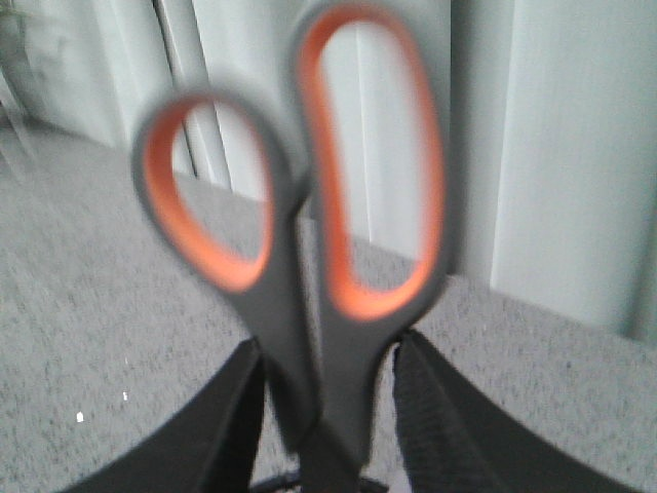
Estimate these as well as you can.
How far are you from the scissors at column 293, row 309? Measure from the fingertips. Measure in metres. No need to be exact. 0.02m.
